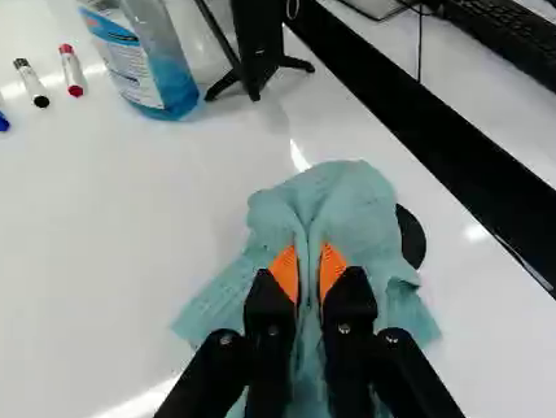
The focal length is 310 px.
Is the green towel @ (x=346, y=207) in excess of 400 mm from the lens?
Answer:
nope
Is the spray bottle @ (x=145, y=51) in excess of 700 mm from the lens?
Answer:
nope
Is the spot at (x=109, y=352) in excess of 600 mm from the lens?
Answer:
nope
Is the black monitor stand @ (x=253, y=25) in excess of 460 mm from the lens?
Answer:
nope
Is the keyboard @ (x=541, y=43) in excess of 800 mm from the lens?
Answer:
nope
